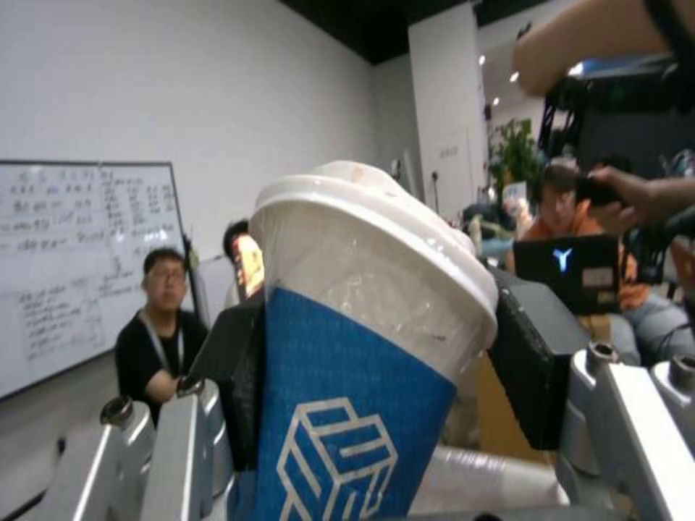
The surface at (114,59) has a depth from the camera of 7.1 ft.
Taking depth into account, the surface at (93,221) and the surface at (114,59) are 2.6 ft apart.
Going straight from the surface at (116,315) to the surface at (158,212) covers 1.9 ft.
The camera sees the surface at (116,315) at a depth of 7.1 ft.
